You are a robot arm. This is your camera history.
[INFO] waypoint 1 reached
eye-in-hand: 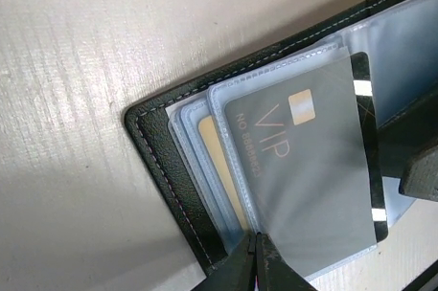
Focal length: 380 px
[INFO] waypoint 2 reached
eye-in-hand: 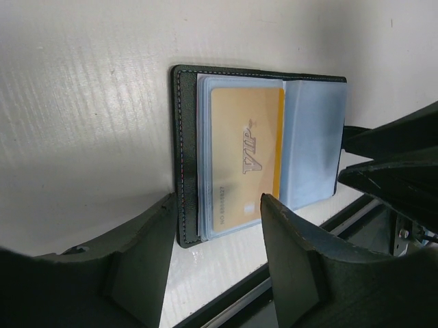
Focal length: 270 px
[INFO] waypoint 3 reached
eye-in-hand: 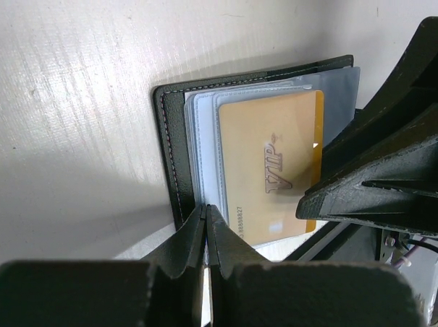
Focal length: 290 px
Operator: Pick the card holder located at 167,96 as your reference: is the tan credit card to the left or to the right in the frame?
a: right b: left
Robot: a: right
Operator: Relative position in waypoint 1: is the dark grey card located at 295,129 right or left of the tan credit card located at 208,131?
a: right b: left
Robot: a: right
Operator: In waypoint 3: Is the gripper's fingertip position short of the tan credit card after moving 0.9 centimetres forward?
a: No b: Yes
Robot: b: Yes
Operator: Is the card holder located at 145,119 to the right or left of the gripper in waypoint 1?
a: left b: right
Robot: a: left
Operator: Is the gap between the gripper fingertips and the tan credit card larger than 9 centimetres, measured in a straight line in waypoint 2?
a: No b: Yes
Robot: a: No
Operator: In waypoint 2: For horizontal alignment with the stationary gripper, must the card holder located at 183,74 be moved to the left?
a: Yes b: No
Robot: b: No
